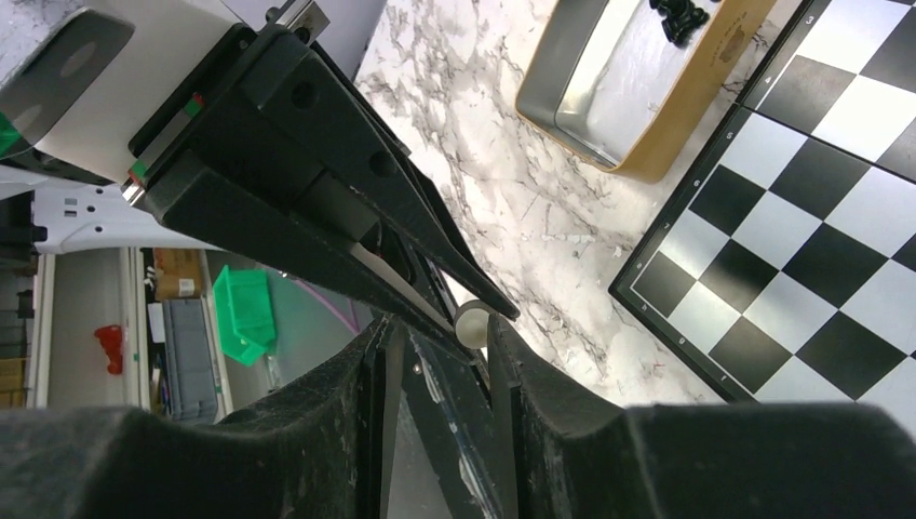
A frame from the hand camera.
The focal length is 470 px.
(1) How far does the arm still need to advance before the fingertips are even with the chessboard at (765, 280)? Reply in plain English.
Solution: About 7.5 cm.
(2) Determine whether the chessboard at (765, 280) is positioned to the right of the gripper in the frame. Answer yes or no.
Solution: Yes
